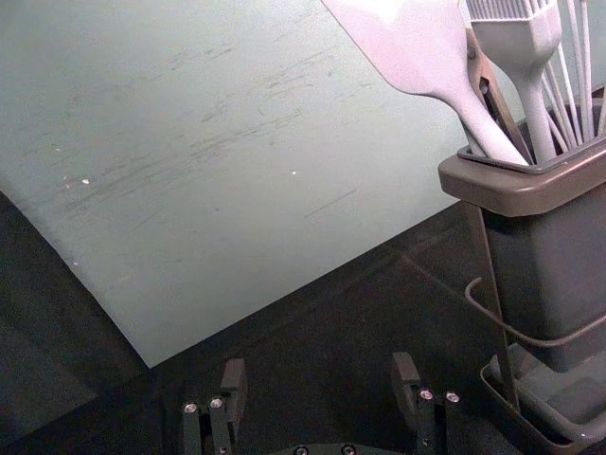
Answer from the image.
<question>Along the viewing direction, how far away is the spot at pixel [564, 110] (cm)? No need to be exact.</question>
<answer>roughly 16 centimetres</answer>
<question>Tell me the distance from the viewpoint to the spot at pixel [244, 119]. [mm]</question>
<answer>roughly 644 millimetres</answer>
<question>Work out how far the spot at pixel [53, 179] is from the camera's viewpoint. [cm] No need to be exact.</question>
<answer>roughly 57 centimetres</answer>
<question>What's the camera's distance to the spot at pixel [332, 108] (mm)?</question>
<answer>roughly 689 millimetres</answer>
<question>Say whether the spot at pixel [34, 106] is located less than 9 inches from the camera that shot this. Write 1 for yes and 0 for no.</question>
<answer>0</answer>
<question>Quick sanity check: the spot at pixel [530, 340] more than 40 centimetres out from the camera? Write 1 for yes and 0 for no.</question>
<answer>0</answer>
